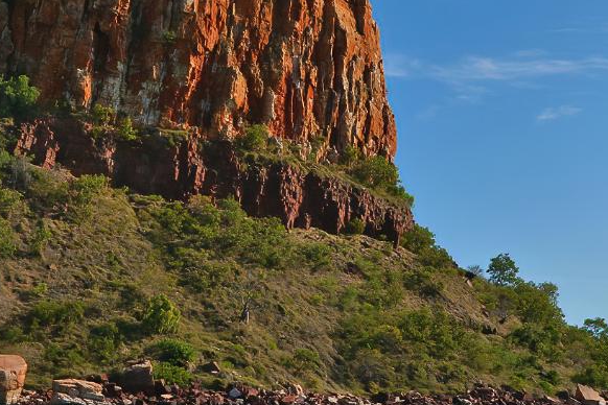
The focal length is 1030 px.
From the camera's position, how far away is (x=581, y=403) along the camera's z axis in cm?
7810

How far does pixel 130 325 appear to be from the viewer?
214 feet

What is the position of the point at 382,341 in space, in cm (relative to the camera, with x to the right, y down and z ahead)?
(577, 1021, 7530)

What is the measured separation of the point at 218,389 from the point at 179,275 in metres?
16.3

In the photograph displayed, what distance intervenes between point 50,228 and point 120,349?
14.4 metres

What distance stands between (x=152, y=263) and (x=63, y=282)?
7.68 metres

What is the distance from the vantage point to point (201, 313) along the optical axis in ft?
232

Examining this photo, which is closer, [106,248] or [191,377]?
[191,377]

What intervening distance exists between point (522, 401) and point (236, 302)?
846 inches

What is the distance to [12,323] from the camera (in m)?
62.7

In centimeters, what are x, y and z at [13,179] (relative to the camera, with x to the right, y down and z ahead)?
(-2163, -173, 7708)

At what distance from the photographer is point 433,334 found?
79486 millimetres

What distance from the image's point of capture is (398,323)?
78.8 meters

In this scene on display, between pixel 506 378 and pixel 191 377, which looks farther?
pixel 506 378

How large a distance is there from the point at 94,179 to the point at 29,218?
7841 millimetres

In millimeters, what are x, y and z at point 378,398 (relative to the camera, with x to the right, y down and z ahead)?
(4890, 12824, 67352)

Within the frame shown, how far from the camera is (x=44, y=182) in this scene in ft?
254

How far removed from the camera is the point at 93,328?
64.0 meters

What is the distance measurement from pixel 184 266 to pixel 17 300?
14.1 meters

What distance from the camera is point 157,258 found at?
248 ft
